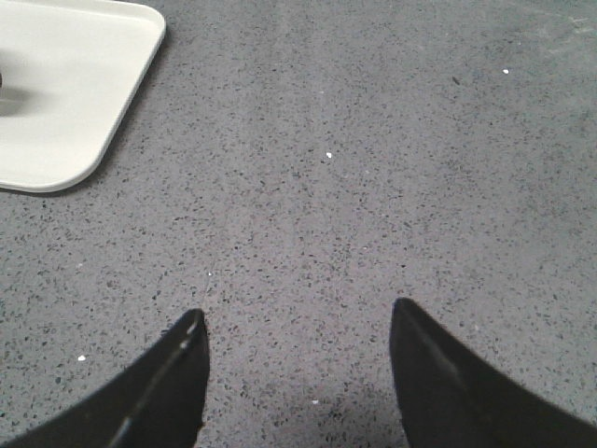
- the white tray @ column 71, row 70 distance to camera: 384 mm
